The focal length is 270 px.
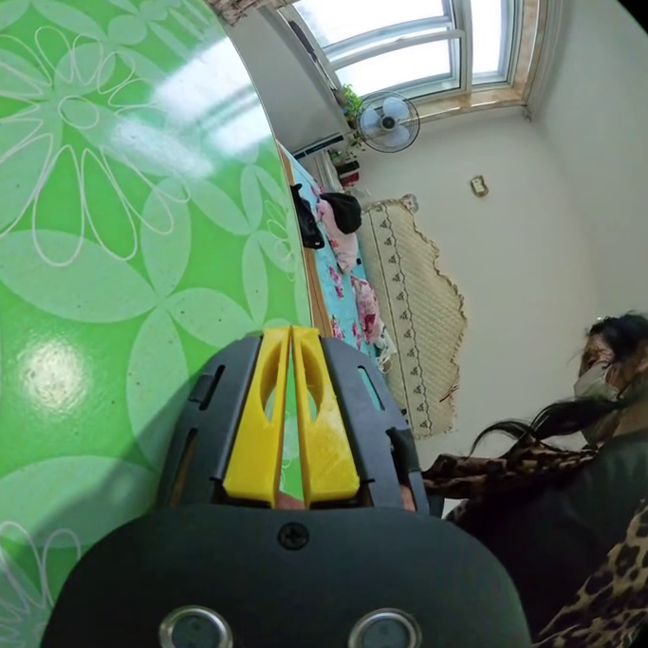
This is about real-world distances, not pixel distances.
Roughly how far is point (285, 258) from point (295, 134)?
2.413m

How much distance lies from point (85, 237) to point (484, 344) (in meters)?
2.674

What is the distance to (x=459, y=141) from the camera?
2356 mm

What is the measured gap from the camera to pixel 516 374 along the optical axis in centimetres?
209.0

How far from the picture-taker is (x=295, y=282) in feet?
1.221

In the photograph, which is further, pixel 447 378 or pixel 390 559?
pixel 447 378

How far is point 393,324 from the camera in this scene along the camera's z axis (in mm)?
2463

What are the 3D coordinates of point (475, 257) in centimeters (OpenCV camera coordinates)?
(144.6, -62.2, 230.1)

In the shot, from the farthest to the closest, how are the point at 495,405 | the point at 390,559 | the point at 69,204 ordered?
the point at 495,405, the point at 69,204, the point at 390,559

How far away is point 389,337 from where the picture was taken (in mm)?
2365

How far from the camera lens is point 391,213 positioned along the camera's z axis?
2.619 meters

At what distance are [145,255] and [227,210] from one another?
125 millimetres

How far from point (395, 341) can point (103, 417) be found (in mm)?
2473

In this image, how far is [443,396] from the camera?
2.296 metres

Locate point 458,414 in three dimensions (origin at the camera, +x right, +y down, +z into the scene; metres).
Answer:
(1.271, 0.811, 2.262)

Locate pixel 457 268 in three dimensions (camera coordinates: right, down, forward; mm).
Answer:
(1275, -516, 2369)

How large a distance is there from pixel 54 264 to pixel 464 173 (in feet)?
10.380

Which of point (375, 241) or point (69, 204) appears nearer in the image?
point (69, 204)

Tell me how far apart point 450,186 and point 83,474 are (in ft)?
10.193

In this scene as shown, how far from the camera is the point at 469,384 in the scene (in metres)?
2.255

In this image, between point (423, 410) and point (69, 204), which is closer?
point (69, 204)

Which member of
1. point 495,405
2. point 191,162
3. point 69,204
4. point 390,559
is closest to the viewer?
point 390,559

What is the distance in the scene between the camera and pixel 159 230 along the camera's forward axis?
16.6cm
